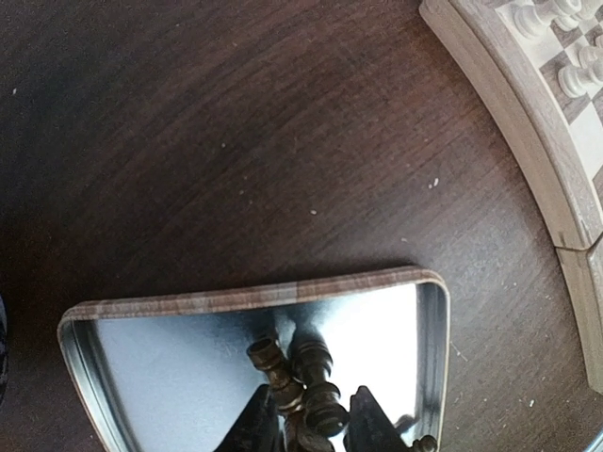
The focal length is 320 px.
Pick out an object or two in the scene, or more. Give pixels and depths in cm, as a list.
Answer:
- metal tray (236, 300): 11.6 cm

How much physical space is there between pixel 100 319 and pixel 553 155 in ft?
0.70

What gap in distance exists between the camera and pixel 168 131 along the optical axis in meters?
0.11

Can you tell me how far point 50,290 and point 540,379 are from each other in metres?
0.28

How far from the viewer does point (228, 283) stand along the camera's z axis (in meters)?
0.12

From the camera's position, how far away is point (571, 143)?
108mm

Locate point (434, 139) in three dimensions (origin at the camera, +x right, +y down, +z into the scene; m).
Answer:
(0.054, -0.041, 0.127)

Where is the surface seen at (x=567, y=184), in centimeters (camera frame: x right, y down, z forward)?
(11.7, -2.3, 11.0)

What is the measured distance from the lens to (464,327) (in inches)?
5.42

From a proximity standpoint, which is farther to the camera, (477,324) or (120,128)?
(477,324)

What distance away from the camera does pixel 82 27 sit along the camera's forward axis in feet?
0.34

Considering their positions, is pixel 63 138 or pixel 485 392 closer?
pixel 63 138

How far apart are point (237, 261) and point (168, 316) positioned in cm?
3.8

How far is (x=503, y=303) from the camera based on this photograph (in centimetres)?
13.9

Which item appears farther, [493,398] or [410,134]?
[493,398]

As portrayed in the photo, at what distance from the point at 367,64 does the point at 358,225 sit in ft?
0.23

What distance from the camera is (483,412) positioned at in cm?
14.7

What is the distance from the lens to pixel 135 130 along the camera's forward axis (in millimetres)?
112
